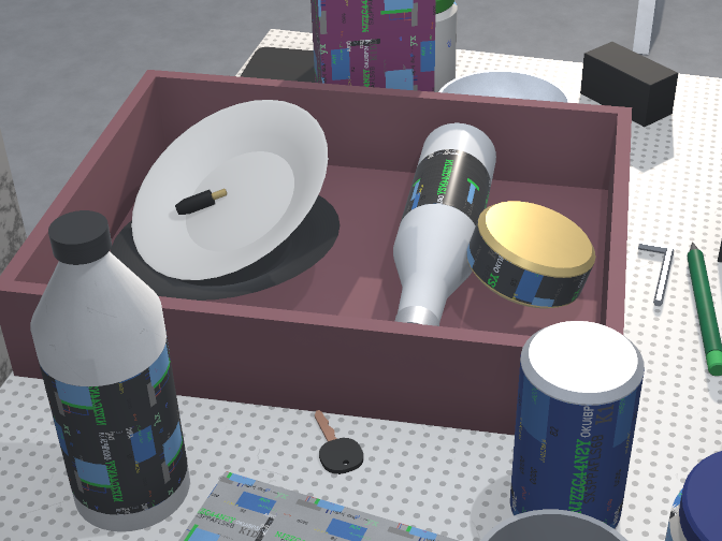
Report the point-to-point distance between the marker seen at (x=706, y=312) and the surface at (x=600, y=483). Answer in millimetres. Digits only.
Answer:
230
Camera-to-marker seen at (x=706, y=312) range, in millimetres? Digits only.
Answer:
831
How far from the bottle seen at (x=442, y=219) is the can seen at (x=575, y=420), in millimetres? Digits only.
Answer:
255
